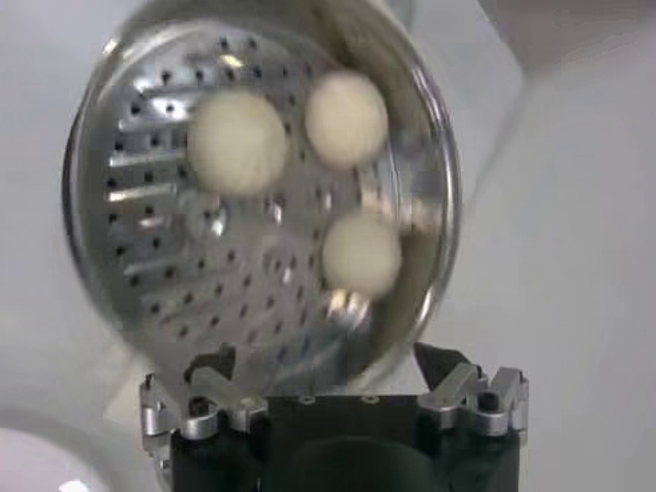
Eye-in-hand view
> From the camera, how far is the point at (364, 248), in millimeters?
Around 382 mm.
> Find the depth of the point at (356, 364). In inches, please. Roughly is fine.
14 in.
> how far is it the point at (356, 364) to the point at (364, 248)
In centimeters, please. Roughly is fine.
10 cm
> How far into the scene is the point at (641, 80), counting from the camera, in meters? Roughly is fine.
That's 0.64 m.
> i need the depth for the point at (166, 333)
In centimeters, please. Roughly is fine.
Approximately 31 cm.
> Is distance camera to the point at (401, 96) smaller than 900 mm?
yes
